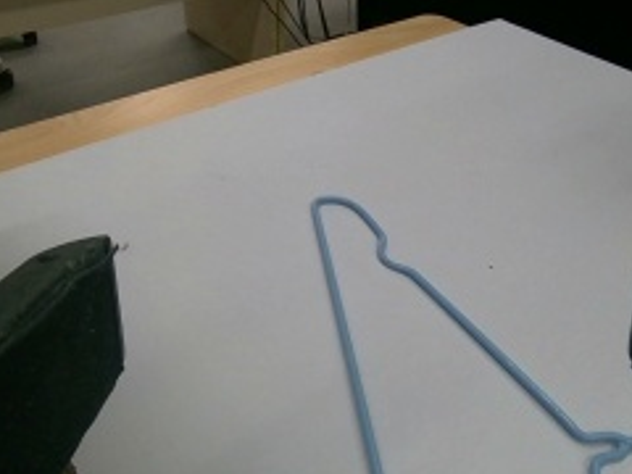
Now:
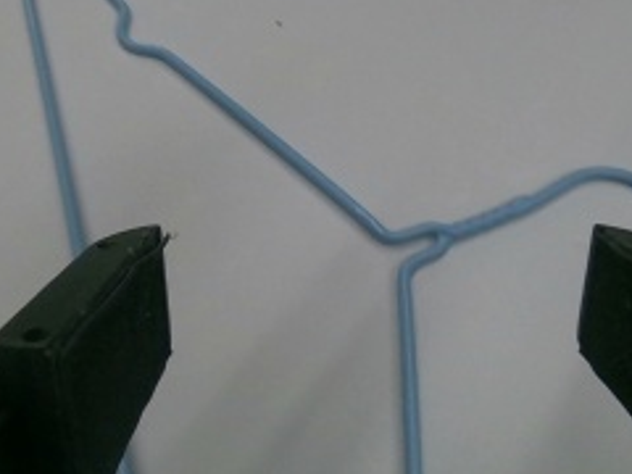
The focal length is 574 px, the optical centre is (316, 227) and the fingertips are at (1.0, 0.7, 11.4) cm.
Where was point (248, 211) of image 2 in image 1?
[477, 401]
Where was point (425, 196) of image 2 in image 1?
[609, 410]
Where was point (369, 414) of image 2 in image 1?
out of view
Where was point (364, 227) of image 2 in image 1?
[562, 426]
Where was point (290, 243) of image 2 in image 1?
[508, 427]
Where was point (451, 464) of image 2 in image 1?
out of view
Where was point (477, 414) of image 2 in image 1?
out of view
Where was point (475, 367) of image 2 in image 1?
out of view
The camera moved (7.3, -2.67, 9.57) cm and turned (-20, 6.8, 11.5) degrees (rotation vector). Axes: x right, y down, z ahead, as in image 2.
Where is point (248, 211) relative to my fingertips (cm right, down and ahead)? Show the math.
In image 1: (477, 401)
Lens distortion: small
Without the rotation = (477, 401) rotated by (20, -6.8, -11.5) degrees = (411, 168)
Disparity in x = 411 - 248 = 163 px
Pixels from centre = 411 - 316 = 95 px
Depth = (focal length · move right - pixels from centre · move ahead) / disparity = (574 · 7.3 - 95 · 9.57) / 163 = (4190.2 - 909.15) / 163 = 3281.05 / 163 = 20.1 cm
Right of the camera = (x - centre x) · depth / focal length = (248 - 316) · 20.1 / 574 = -2.4 cm
Down from the camera = (y - centre y) · depth / focal length = (211 - 227) · 20.1 / 574 = -0.6 cm
Offset = (right, down, depth) - fingertips = (-2.4, -0.6, 20.1) - (1.0, 0.7, 11.4) = (-3.4, -1.3, 8.7) cm
If I closed now, would that point be between the fingertips? no
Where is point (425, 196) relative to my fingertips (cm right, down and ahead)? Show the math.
In image 1: (609, 410)
Lens distortion: small
Without the rotation = (609, 410) rotated by (20, -6.8, -11.5) degrees = (529, 151)
Disparity in x = 529 - 425 = 104 px
Pixels from centre = 529 - 316 = 213 px
Depth = (focal length · move right - pixels from centre · move ahead) / disparity = (574 · 7.3 - 213 · 9.57) / 104 = (4190.2 - 2038.41) / 104 = 2151.79 / 104 = 20.7 cm
Right of the camera = (x - centre x) · depth / focal length = (425 - 316) · 20.7 / 574 = 3.9 cm
Down from the camera = (y - centre y) · depth / focal length = (196 - 227) · 20.7 / 574 = -1.1 cm
Offset = (right, down, depth) - fingertips = (3.9, -1.1, 20.7) - (1.0, 0.7, 11.4) = (2.9, -1.8, 9.3) cm
If I closed now, would that point be between the fingertips? no
